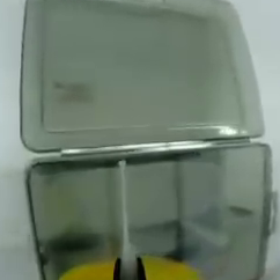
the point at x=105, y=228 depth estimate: 164 millimeters
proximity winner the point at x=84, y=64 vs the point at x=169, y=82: the point at x=84, y=64
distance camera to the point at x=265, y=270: 230 millimeters
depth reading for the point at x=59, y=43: 136 millimeters
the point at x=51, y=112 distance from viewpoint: 126 millimeters
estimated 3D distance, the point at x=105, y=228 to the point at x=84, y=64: 111 millimeters
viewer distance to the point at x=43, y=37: 130 millimeters
